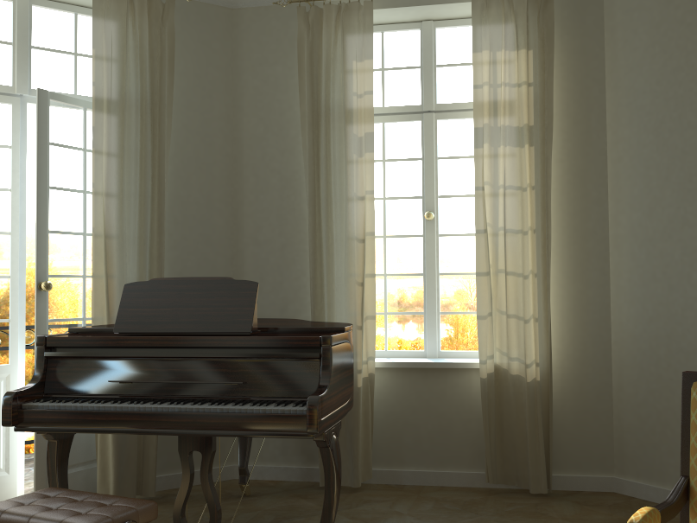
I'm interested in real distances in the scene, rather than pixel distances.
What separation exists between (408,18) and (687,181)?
2.38 meters

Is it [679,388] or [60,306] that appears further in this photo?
[60,306]

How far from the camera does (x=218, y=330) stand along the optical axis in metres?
3.71

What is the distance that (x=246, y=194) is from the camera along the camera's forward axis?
5.71m

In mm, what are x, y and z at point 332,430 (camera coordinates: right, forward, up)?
(-73, 3638, -799)

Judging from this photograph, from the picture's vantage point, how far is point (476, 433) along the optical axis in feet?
17.3

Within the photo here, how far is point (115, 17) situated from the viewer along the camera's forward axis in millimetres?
5145

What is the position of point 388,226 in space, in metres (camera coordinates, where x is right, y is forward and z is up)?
(0.30, 5.80, 0.26)

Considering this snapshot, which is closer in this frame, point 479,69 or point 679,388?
point 679,388

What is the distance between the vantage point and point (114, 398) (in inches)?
147

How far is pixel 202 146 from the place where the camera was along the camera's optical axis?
5.62 metres

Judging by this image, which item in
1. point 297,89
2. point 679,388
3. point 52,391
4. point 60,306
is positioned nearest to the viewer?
point 52,391

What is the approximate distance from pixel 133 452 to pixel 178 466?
0.44 metres

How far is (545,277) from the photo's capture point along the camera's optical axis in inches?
201

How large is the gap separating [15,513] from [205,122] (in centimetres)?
339

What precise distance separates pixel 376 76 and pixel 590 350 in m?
2.58

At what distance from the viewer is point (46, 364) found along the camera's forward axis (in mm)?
3846

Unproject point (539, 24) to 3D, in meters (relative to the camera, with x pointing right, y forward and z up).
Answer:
(1.29, 5.14, 1.60)

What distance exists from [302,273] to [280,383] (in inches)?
82.0

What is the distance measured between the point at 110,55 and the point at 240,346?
2498mm

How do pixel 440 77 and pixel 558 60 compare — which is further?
pixel 440 77

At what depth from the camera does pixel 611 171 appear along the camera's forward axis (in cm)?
513

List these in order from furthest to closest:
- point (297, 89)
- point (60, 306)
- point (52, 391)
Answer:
point (297, 89), point (60, 306), point (52, 391)
